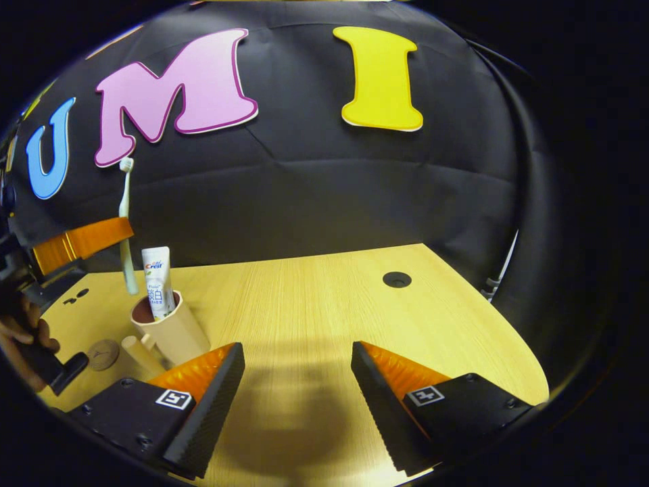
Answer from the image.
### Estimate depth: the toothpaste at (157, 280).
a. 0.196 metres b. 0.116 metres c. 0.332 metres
a.

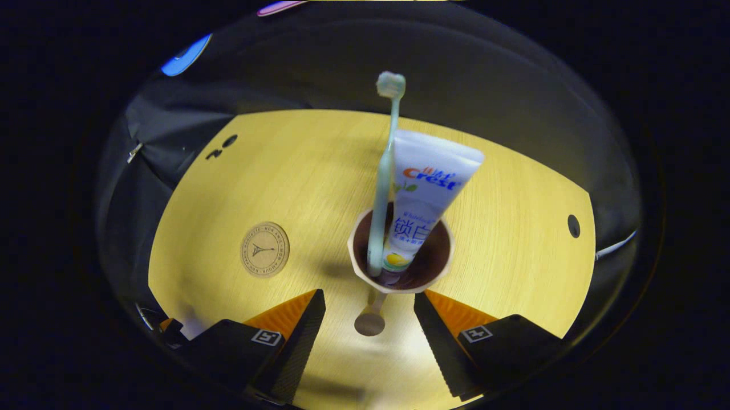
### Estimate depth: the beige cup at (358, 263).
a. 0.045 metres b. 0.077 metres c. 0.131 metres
c.

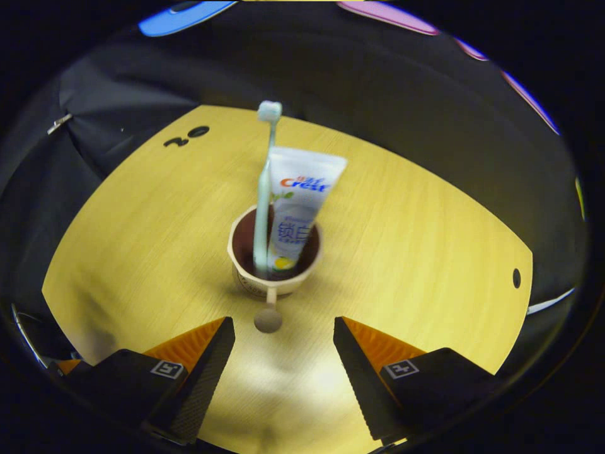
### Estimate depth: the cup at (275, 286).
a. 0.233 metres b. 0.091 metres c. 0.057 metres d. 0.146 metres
d.

